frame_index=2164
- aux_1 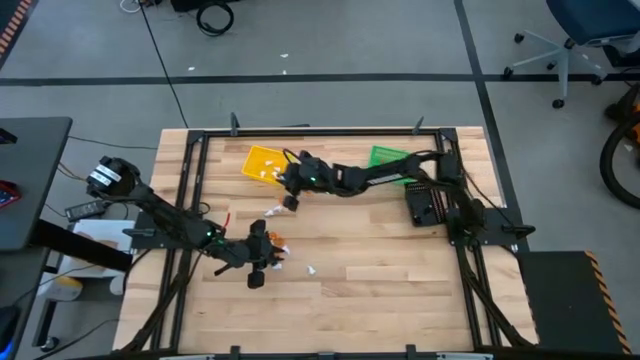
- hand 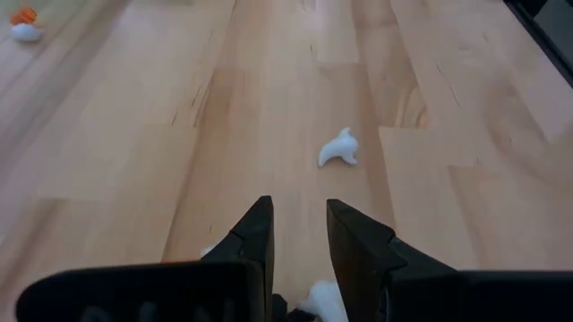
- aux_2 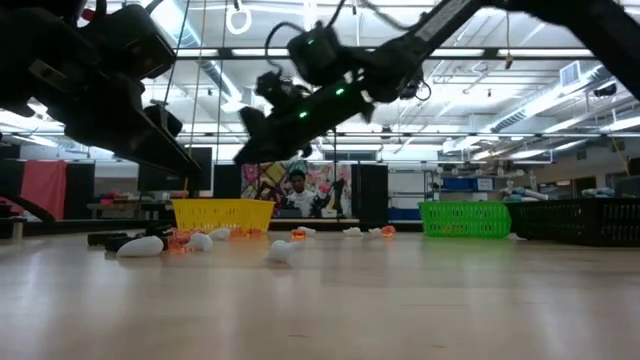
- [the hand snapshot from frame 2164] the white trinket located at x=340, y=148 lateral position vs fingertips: right: 2.6 cm
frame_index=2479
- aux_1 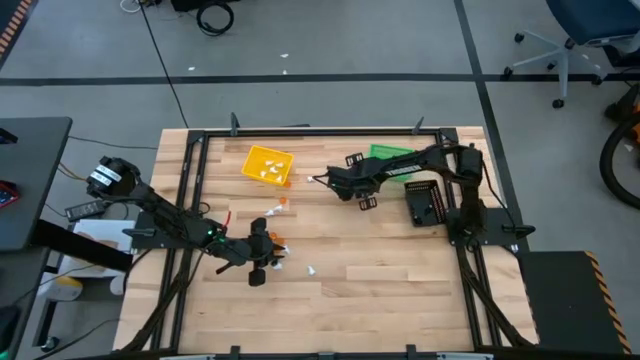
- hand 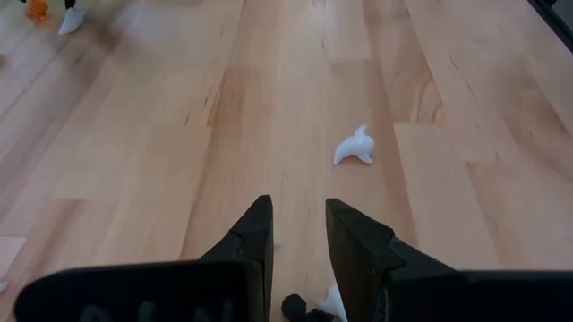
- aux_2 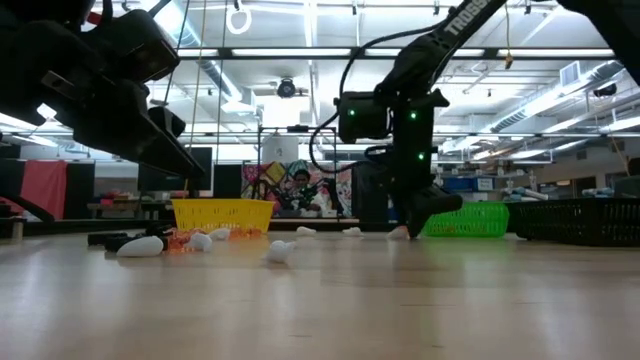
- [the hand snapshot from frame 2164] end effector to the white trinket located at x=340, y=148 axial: 10.0 cm
